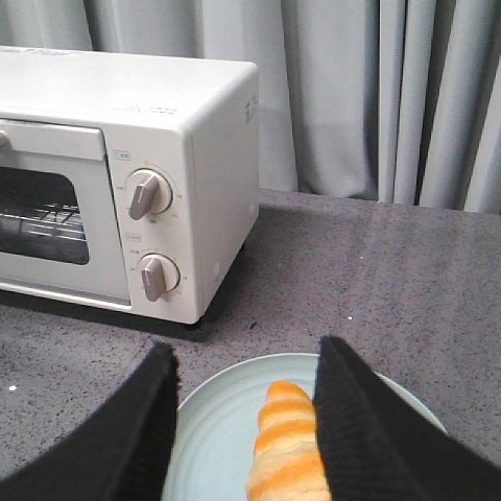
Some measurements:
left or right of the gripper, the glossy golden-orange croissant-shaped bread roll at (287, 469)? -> Right
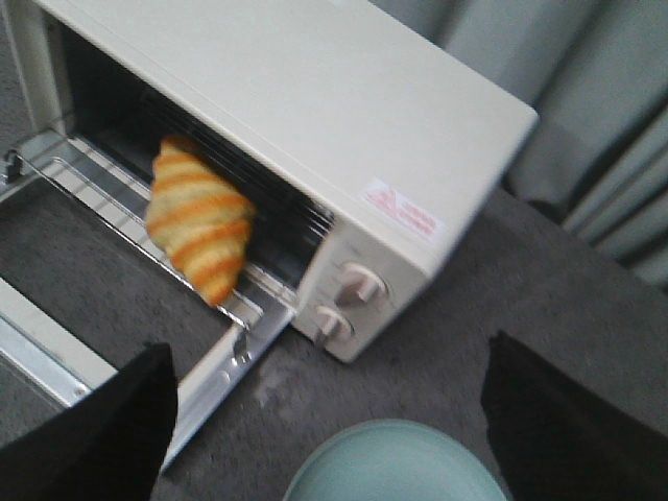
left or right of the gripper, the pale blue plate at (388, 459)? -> Right
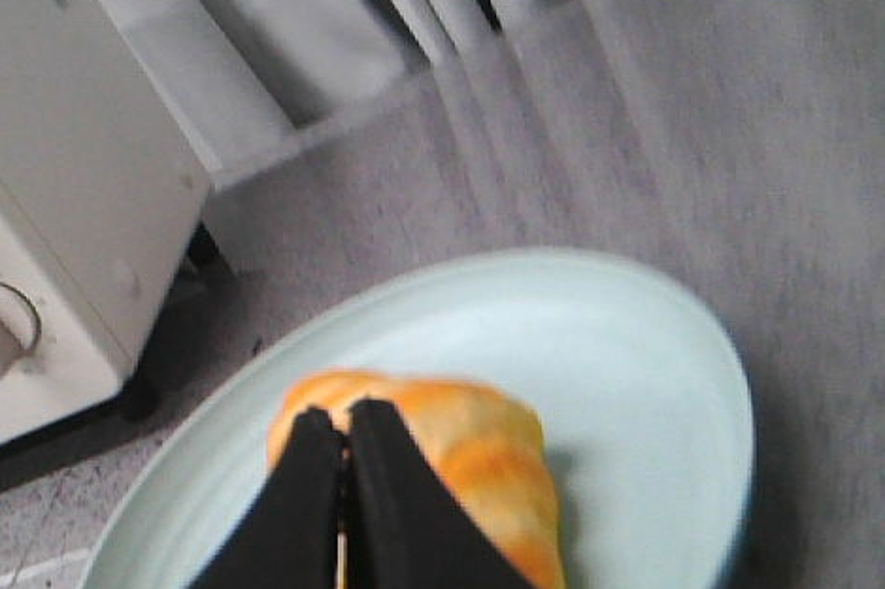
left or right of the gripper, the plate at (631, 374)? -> Right
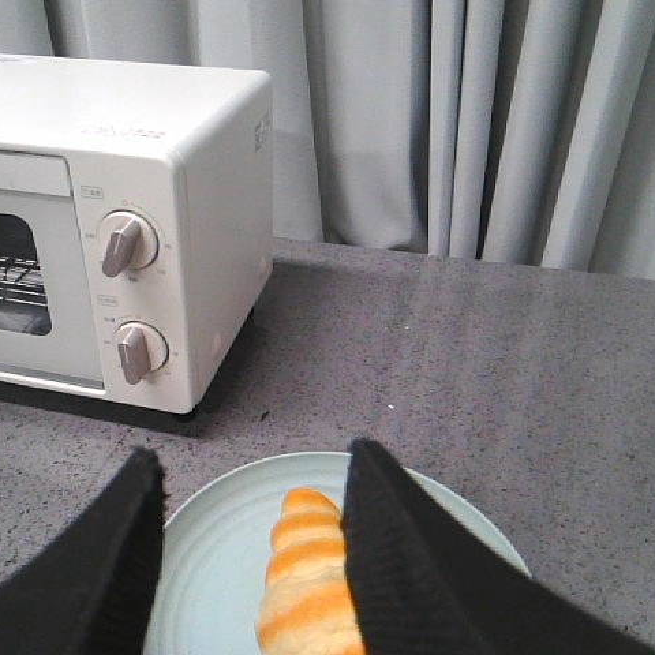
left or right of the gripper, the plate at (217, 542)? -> Left
